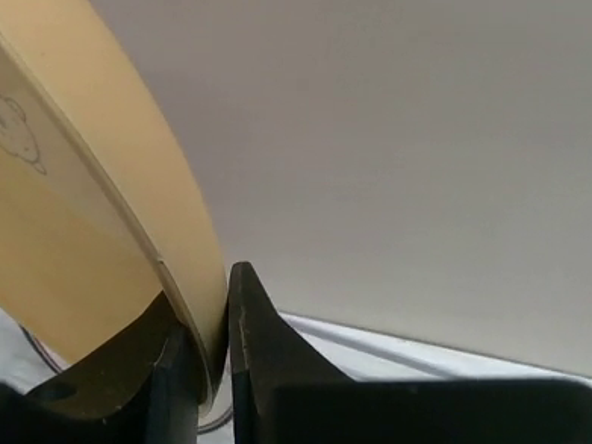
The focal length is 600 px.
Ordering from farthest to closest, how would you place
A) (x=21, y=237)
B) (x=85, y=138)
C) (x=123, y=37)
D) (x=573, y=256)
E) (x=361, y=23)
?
(x=573, y=256) > (x=123, y=37) > (x=361, y=23) > (x=21, y=237) > (x=85, y=138)

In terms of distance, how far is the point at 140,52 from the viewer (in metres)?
0.33

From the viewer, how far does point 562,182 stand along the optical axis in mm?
333

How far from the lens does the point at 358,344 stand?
0.49 metres

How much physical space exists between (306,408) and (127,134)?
66mm

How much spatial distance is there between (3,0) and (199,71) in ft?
0.86

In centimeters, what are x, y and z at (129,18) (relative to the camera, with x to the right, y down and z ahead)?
(-9.0, -10.9, 31.1)

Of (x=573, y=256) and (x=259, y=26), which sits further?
(x=573, y=256)

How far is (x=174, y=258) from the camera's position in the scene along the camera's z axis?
0.323 feet

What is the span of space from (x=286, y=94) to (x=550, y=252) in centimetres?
18.8

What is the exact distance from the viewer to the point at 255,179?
39.0cm

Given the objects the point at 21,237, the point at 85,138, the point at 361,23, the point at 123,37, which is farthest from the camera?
the point at 123,37

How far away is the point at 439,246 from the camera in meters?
0.40

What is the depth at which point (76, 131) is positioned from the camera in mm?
79

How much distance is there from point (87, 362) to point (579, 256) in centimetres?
35.4

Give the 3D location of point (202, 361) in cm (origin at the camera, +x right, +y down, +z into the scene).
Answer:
(-1.5, 2.2, 9.7)

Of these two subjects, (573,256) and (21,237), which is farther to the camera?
(573,256)

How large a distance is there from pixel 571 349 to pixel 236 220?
25.9 cm

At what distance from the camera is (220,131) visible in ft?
1.19

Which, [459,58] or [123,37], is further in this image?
[123,37]

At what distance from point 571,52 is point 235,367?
248 millimetres

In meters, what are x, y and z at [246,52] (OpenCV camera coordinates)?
(-0.027, -0.090, 0.313)

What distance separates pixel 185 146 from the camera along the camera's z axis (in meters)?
0.38
